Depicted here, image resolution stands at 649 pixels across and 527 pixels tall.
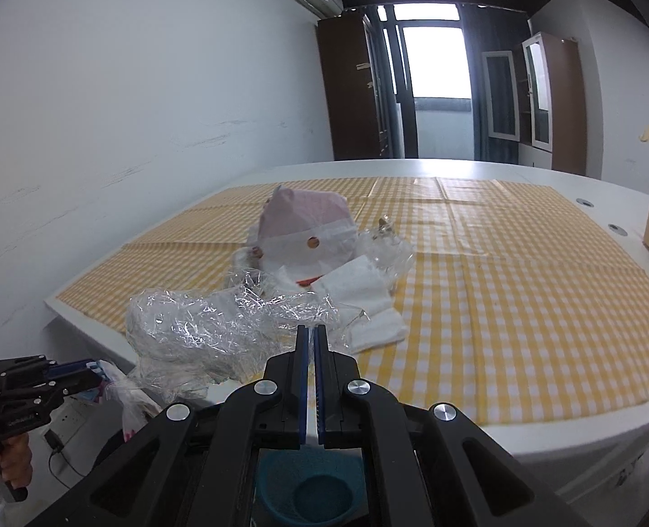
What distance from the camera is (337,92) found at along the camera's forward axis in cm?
218.6

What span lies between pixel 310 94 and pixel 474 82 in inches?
83.59

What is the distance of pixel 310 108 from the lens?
194.6 centimetres

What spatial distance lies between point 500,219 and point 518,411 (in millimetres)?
427

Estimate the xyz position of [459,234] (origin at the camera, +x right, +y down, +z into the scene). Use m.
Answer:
(0.233, -0.050, 0.436)

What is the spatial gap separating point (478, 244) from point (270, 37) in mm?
1782

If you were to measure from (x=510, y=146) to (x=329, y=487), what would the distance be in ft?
11.624

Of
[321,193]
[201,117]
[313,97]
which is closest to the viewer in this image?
[321,193]

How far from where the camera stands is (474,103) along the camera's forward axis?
2.563 meters

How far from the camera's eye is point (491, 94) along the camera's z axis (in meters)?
2.351

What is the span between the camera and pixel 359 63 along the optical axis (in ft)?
6.465

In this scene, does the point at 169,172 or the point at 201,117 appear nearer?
the point at 169,172

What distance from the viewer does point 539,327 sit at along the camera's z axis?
0.732 feet

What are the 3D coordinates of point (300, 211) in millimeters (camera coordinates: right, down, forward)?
(-28, -61, 320)

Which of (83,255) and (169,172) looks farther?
(169,172)

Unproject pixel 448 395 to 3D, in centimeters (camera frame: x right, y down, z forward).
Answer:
(10.0, 10.4, 18.8)

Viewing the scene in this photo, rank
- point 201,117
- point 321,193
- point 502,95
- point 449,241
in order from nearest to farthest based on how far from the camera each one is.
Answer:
point 321,193 → point 449,241 → point 201,117 → point 502,95

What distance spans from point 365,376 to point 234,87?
4.554 ft

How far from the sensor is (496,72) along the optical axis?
2150 millimetres

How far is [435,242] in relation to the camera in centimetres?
42.2

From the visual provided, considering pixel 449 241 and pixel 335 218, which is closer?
pixel 335 218

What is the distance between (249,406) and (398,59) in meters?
3.830

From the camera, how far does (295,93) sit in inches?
67.15
